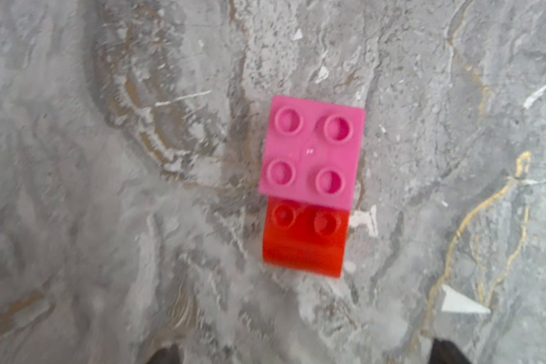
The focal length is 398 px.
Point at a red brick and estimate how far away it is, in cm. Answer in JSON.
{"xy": [306, 243], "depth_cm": 14.2}
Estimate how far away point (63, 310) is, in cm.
17.7
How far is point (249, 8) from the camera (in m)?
0.171
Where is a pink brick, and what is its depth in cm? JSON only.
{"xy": [311, 147], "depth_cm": 12.8}
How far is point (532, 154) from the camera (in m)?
0.155
